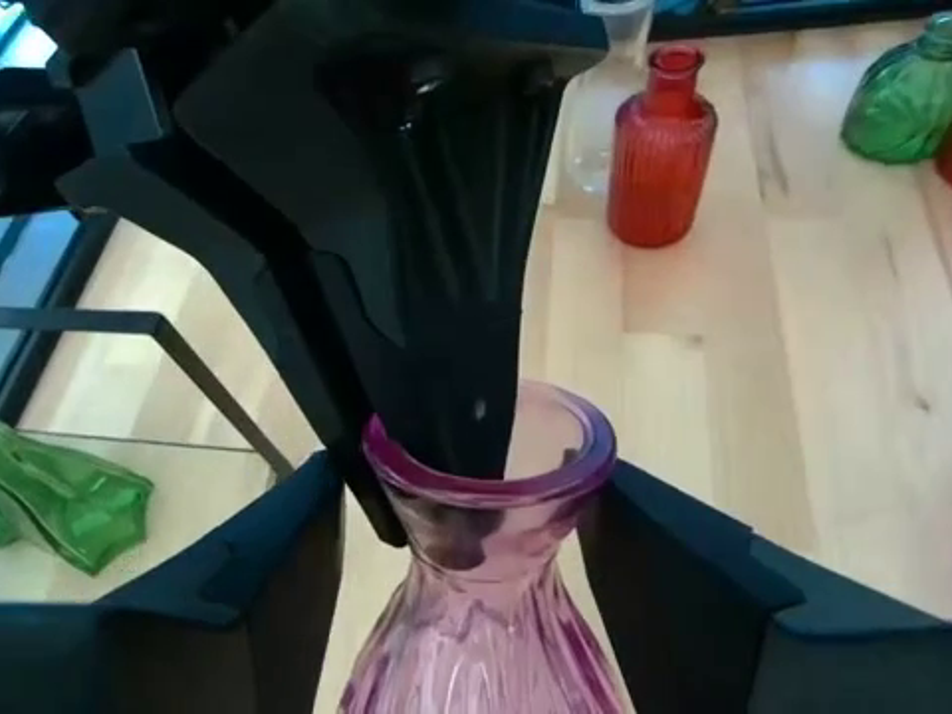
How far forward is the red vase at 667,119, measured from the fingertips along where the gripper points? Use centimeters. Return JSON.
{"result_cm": 29.7}

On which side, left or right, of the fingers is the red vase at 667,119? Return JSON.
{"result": "right"}

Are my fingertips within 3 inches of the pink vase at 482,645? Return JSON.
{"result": true}

